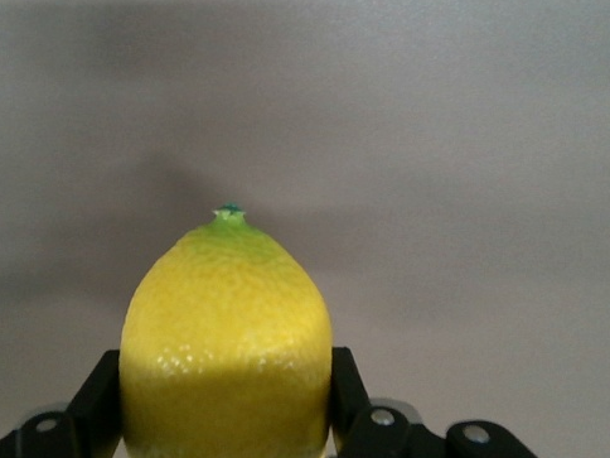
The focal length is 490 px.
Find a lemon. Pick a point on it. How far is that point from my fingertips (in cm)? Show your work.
Where the fingertips would meet: pixel (227, 366), depth ≈ 16.4 cm
Lemon: pixel (227, 341), depth ≈ 11.4 cm
Forward = object depth − fingertip depth = 11.4 − 16.4 = -5.0 cm
Right of the fingertips ≈ 0.3 cm
Down from the fingertips ≈ -2.4 cm
Distance = √(forward² + right² + down²) = √((-5.0)² + 0.3² + (-2.4)²) = 5.6 cm
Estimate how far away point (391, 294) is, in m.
0.249
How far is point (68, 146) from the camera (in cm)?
22.2
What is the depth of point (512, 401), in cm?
27.5
